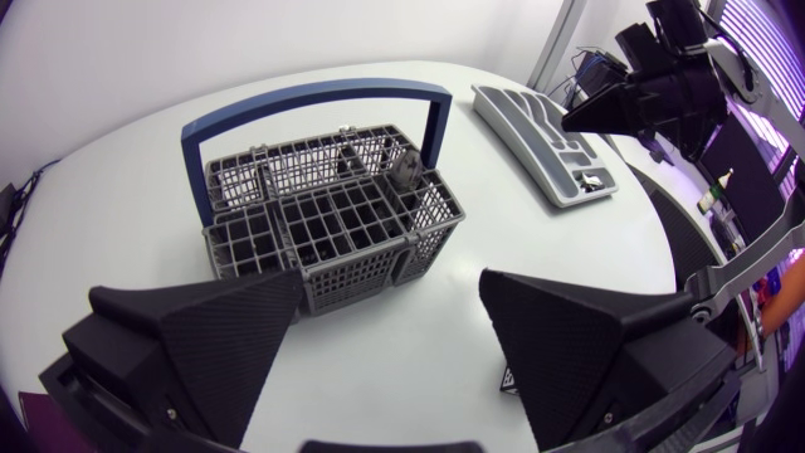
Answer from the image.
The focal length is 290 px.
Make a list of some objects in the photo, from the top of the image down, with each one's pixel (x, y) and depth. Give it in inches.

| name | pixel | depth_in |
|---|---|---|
| gray cutlery tray | [530, 123] | 22.4 |
| gray dishwasher cutlery basket | [327, 208] | 9.6 |

